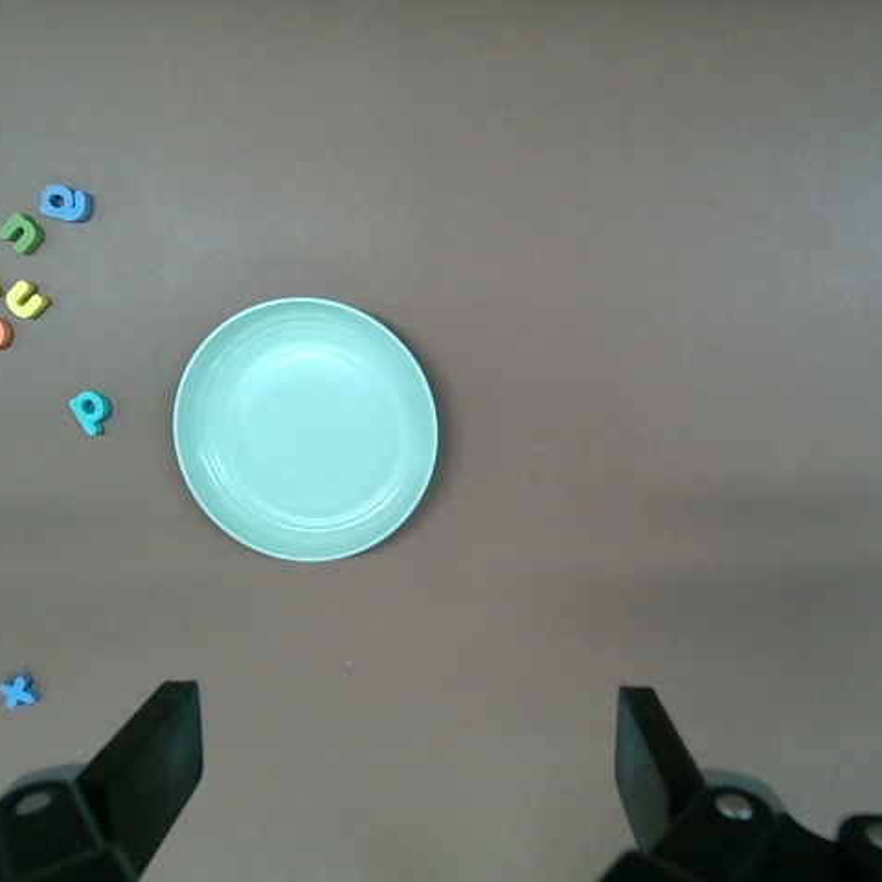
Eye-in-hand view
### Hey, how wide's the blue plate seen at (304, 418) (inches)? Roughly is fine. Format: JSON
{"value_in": 8}

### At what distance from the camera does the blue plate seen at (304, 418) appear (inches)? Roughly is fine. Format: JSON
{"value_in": 21}

